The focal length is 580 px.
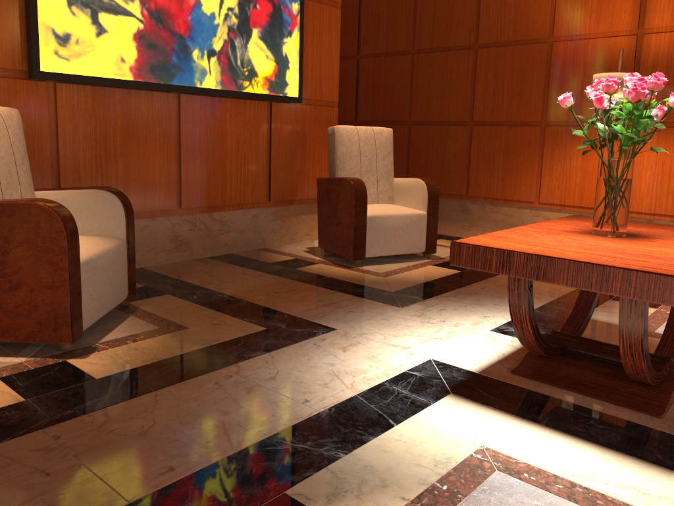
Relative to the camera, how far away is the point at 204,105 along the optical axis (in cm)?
395

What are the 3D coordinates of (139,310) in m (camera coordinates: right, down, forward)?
(-0.97, 0.40, 2.87)

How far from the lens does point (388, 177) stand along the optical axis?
4.55 metres

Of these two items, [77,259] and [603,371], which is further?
[77,259]

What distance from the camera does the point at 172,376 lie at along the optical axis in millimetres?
2102

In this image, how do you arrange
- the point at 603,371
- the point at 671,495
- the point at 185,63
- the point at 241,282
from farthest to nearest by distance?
the point at 185,63
the point at 241,282
the point at 603,371
the point at 671,495

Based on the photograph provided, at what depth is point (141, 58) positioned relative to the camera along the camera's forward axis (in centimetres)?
350

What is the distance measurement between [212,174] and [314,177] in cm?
103

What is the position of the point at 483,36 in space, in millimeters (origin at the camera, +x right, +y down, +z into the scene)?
(1530, -2015, 6094)

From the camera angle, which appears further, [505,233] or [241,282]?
[241,282]

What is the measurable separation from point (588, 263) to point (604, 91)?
0.79 metres

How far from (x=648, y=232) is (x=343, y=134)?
8.12 ft

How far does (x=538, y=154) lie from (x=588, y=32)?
120 centimetres

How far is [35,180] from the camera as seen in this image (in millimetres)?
3192

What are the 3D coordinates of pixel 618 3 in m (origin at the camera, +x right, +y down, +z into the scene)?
(2.52, -2.02, 5.22)

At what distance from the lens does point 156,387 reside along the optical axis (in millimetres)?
2007

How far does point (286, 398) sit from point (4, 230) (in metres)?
1.25

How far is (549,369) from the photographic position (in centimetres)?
221

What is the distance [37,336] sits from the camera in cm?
226

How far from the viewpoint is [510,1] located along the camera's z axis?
5866 millimetres

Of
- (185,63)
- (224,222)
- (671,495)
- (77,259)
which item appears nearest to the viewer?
(671,495)

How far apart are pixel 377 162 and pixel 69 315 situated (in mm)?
2747

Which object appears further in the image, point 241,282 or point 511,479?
point 241,282
